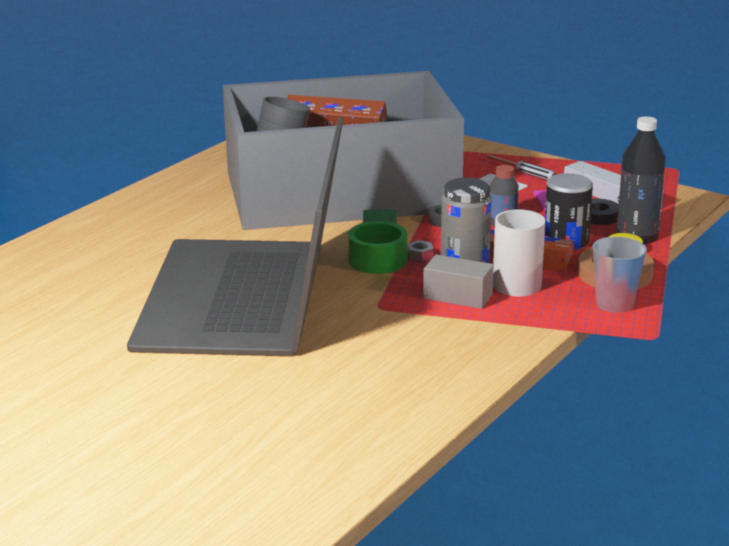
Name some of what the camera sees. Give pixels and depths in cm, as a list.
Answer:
- mug (518, 252): 205.9 cm

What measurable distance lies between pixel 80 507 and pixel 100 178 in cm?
316.5

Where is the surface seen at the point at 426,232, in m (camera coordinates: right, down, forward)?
(0.103, -0.069, 2.303)

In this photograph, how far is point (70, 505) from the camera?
5.338ft

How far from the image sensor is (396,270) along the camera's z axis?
2174 millimetres

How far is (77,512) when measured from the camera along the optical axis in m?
1.614

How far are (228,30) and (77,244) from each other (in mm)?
4092

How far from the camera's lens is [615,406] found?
3351mm

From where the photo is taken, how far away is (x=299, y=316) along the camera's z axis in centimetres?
190.4

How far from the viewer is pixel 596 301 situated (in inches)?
81.14

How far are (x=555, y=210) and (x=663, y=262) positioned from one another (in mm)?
190

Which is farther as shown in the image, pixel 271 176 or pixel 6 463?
pixel 271 176

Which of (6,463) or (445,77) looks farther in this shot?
(445,77)

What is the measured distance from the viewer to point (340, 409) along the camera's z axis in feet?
5.936

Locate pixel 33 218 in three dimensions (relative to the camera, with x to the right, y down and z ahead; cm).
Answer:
(-105.4, -17.4, 438.3)

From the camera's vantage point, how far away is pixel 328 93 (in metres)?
2.500

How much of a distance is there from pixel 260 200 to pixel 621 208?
595mm

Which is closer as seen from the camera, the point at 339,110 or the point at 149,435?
the point at 149,435
